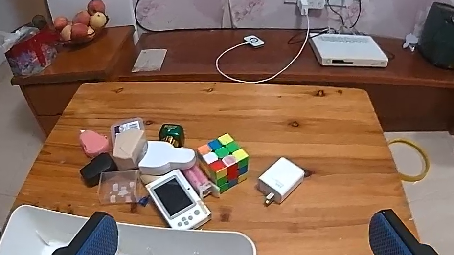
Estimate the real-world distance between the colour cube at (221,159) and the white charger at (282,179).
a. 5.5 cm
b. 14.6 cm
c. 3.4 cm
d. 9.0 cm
d
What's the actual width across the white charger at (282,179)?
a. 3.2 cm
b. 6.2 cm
b
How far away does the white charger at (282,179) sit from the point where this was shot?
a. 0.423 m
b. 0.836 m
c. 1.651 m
a
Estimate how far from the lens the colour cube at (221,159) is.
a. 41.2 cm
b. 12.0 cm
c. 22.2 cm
a
